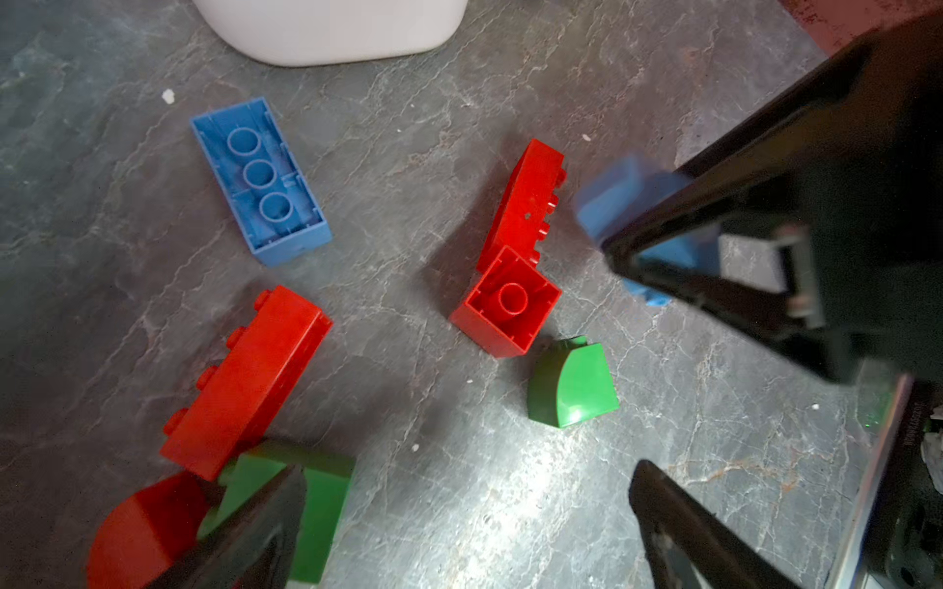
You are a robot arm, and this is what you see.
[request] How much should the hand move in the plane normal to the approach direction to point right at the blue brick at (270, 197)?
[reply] 84 mm to the left and 58 mm up.
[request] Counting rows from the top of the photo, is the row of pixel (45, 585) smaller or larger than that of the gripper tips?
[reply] Larger.
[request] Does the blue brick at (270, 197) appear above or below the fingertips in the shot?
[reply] Above.
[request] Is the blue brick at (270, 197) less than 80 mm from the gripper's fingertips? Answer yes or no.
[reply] No.
